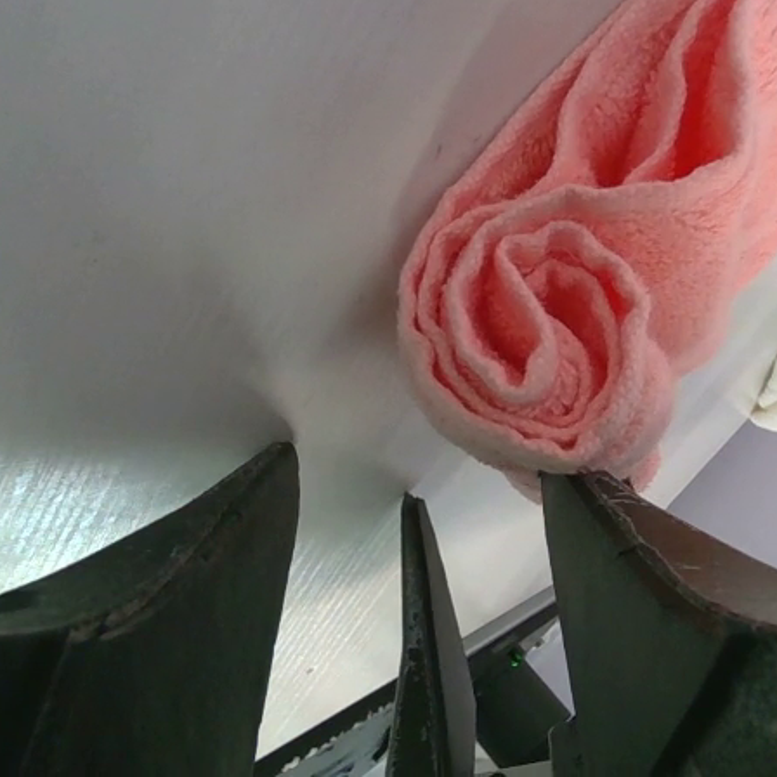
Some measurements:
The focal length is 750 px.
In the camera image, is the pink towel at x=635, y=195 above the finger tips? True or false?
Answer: true
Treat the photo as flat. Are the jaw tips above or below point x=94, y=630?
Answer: above
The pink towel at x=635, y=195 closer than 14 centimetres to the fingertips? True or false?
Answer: true
